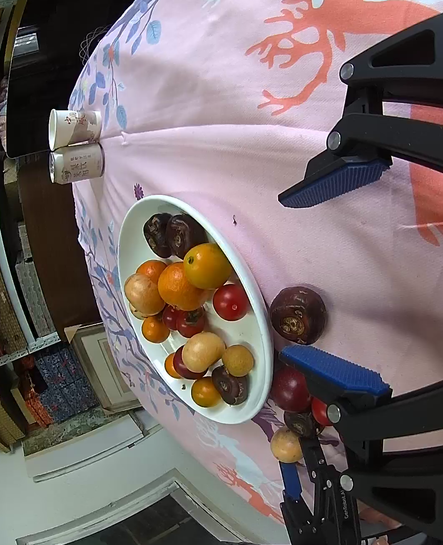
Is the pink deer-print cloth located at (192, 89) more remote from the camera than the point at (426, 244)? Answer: Yes.
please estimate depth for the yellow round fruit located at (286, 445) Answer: 20 centimeters.
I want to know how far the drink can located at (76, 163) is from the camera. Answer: 34 centimeters.
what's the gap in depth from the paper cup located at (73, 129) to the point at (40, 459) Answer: 62 centimeters.
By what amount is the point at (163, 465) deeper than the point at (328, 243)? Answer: 96 centimeters.
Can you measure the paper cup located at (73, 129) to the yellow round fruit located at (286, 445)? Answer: 51 centimeters.
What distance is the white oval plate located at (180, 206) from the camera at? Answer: 19 centimeters.
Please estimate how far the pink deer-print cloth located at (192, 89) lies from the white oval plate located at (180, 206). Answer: 11 centimeters.
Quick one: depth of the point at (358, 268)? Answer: 14 centimeters.
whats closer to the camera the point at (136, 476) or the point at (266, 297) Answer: The point at (266, 297).
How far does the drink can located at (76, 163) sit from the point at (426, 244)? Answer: 45 centimeters.
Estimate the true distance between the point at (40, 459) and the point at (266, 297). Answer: 174 centimeters.
